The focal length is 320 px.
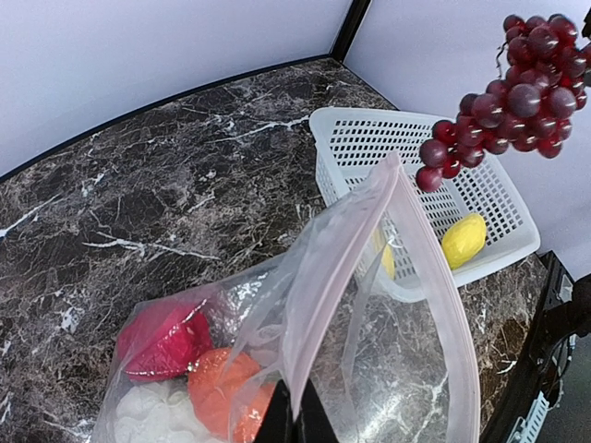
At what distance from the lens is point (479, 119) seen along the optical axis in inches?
6.37

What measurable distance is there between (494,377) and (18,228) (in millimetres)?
698

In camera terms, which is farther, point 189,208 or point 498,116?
point 189,208

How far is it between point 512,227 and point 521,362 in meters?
0.228

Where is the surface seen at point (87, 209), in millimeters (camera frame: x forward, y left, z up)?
(348, 255, 17)

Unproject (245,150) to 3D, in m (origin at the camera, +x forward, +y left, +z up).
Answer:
(0.461, 0.063, 0.107)

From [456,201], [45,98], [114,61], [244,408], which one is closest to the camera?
[244,408]

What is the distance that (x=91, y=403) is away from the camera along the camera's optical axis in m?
0.243

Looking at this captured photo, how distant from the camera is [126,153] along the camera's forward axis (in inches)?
15.98

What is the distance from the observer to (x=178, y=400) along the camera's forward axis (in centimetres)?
22.5

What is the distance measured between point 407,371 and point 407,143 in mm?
346

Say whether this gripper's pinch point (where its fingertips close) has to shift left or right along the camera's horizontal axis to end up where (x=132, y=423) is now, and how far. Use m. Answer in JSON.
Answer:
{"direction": "left", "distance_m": 0.133}

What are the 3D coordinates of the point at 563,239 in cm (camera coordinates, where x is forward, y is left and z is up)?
(52.8, -62.8, -3.8)

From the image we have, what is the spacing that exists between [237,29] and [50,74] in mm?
327

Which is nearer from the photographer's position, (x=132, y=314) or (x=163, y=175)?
(x=132, y=314)

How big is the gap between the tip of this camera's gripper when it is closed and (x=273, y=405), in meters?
0.021

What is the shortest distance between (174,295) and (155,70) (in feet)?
1.173

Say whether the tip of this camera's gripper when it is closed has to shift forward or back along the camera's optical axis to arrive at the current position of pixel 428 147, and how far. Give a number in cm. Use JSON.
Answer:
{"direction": "forward", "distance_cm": 10.1}

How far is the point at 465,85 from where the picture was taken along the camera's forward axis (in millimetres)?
563

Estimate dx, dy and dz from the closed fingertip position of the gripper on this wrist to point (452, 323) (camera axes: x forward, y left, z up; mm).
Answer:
(35, -73, 8)

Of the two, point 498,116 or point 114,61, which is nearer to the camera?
point 498,116

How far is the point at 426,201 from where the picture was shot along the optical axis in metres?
0.500

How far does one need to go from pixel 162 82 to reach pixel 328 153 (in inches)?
12.78

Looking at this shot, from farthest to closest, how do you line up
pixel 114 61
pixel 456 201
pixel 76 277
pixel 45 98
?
pixel 456 201 > pixel 114 61 > pixel 45 98 > pixel 76 277

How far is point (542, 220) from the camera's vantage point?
55.5cm

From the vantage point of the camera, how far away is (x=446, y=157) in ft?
0.623

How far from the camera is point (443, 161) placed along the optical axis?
19.0 cm
